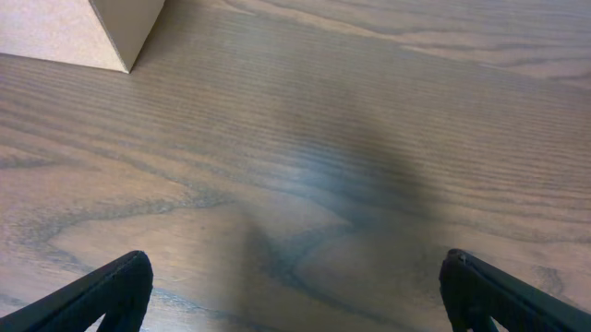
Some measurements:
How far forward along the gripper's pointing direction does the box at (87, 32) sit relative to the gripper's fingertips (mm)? approx. 150 mm
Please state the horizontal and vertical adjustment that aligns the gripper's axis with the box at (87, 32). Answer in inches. 5.6 in to the left; 2.7 in up
